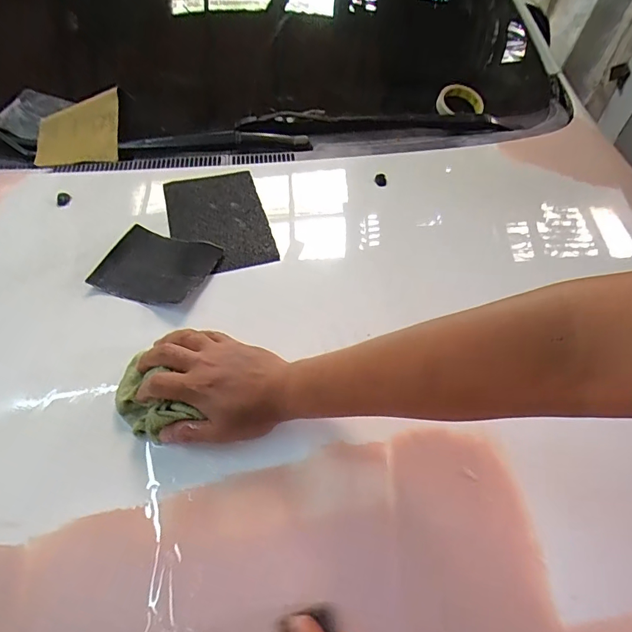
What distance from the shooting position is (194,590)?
1.204ft

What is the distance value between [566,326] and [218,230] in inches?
19.29

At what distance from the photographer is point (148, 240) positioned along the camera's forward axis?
62.2 centimetres

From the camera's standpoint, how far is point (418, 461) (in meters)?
0.431

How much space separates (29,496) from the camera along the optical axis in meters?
0.411

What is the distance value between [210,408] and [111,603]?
174mm

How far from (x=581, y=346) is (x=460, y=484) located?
219 millimetres

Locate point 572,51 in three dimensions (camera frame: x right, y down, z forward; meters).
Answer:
(1.216, -1.251, 2.056)

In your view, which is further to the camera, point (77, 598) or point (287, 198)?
point (287, 198)

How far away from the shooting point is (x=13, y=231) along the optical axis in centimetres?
64.1

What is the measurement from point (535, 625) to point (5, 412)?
559 millimetres

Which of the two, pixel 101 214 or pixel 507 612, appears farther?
pixel 101 214

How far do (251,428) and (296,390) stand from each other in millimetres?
64

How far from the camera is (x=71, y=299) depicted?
22.22 inches

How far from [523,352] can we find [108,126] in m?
0.820

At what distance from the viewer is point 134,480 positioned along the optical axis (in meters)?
0.417

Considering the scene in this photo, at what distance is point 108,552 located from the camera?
14.98 inches

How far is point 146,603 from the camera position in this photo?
14.17 inches

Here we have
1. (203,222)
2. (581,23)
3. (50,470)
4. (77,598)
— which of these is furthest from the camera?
(581,23)

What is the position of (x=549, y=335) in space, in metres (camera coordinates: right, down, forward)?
(0.148, 0.012, 0.273)

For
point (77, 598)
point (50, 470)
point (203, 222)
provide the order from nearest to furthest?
point (77, 598)
point (50, 470)
point (203, 222)

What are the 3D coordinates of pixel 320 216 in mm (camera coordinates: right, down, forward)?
(26, -559, 2450)
